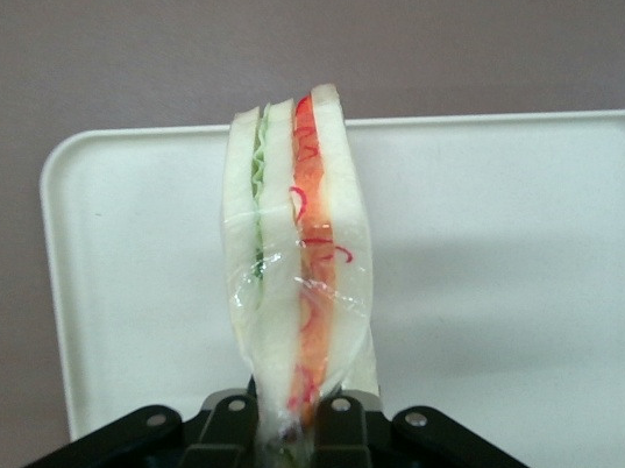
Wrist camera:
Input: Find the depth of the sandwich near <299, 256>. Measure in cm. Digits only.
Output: 13.7
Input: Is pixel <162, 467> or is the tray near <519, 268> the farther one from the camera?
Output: tray near <519, 268>
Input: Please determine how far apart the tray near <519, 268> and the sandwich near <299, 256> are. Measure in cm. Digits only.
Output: 19.7
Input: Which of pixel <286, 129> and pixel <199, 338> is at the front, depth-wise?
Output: pixel <286, 129>
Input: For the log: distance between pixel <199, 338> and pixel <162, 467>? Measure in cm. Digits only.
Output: 17.9
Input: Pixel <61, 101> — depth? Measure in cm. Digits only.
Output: 26.7
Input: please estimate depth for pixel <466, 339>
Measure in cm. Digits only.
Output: 28.5
